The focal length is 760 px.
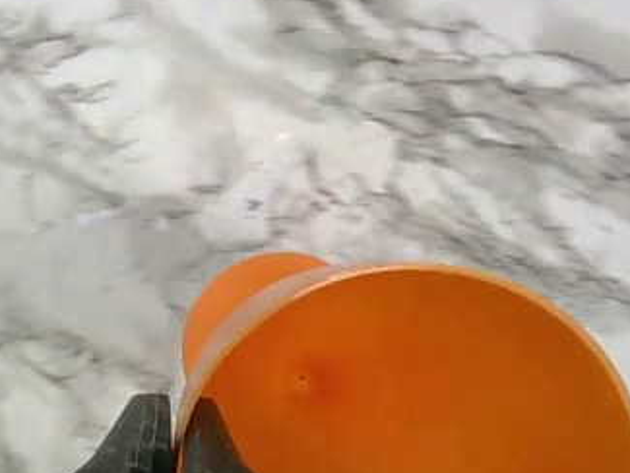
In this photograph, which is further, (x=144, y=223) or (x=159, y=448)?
(x=144, y=223)

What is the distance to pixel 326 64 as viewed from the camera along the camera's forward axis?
371 millimetres

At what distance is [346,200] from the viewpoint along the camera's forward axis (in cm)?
36.3

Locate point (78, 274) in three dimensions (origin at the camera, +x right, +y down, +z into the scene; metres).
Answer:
(-0.120, 0.019, 0.376)

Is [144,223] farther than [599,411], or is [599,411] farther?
[144,223]

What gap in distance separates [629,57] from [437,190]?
9.7 cm

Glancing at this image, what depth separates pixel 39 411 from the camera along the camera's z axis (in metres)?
0.37

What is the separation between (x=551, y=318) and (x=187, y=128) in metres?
0.26

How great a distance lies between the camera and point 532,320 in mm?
152

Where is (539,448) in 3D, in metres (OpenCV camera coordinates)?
(0.045, 0.043, 0.157)

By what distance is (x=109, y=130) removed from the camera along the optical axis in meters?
0.38

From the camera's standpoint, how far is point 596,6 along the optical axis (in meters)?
0.36

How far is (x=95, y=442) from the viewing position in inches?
14.43

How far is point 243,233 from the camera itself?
368 mm

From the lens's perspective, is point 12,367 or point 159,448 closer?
point 159,448

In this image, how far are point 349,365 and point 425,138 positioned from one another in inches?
7.84

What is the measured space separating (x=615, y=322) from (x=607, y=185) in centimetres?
6.0

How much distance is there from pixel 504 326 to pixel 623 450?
32 mm

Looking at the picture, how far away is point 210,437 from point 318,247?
0.824 feet

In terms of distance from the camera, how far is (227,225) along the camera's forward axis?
0.37 m

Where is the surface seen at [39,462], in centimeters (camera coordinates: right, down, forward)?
(-14.2, 11.6, 36.9)

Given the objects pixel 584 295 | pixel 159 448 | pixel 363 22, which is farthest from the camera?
pixel 363 22

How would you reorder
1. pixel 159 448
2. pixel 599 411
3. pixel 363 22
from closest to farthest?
pixel 159 448, pixel 599 411, pixel 363 22
